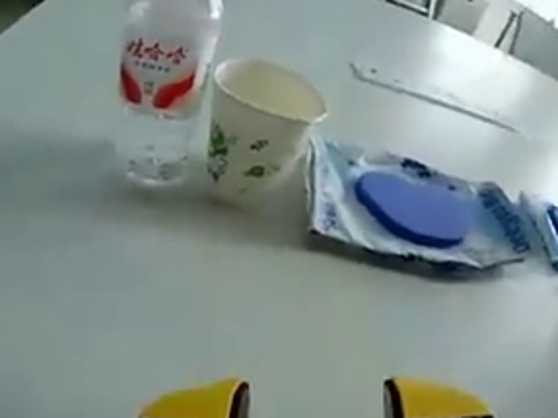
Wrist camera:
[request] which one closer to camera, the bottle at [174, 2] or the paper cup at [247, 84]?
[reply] The bottle is nearer.
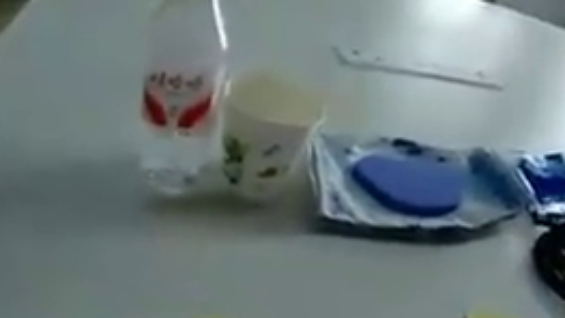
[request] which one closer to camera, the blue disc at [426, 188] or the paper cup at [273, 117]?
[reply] The paper cup is nearer.
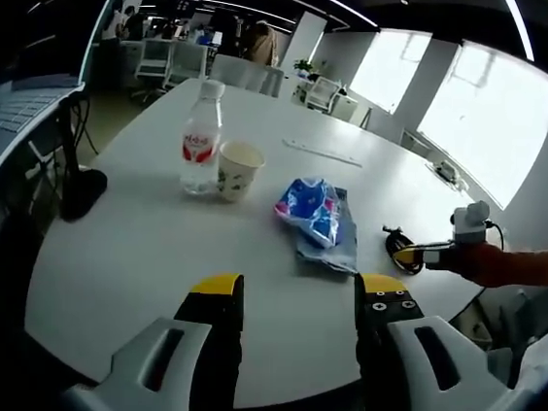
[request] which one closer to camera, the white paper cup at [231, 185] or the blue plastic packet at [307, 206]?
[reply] The white paper cup is nearer.
